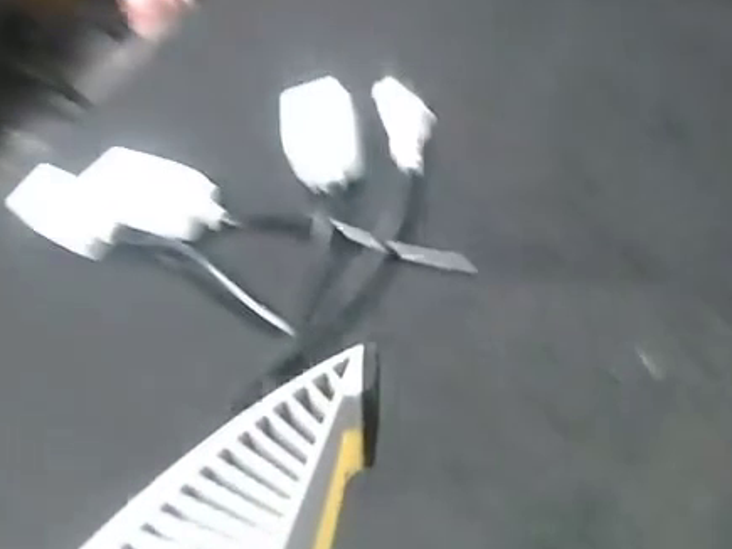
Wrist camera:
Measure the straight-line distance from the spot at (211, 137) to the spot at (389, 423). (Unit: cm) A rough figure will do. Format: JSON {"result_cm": 20}
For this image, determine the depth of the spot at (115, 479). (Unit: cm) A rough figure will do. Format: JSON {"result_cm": 29}
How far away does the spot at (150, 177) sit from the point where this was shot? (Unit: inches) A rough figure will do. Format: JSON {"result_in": 14}
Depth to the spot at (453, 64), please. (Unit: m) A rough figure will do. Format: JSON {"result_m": 0.38}
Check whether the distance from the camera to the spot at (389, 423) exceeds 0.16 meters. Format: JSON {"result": true}
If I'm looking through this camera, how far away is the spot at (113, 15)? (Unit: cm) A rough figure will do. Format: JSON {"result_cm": 187}
